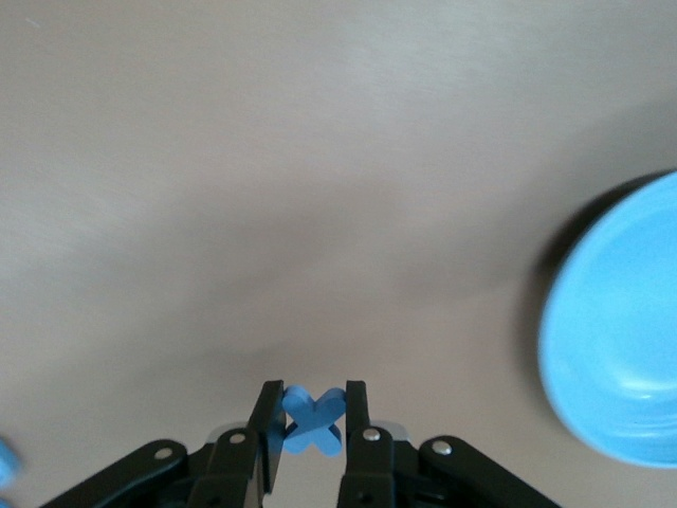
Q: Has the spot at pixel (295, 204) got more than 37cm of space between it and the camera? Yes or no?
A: no
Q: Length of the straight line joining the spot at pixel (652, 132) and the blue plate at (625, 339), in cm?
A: 12.9cm
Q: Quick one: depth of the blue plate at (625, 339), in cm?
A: 26.3cm
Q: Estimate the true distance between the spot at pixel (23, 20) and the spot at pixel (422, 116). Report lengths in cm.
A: 21.7cm
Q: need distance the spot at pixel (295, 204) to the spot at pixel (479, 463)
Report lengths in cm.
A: 17.3cm
